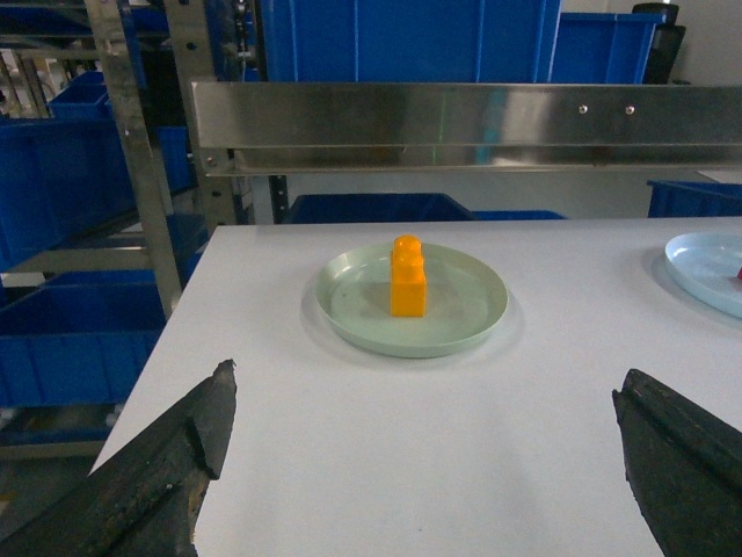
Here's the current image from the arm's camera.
what depth is the yellow block near 406,277 at
Measure in centimeters.
=> Around 39cm.
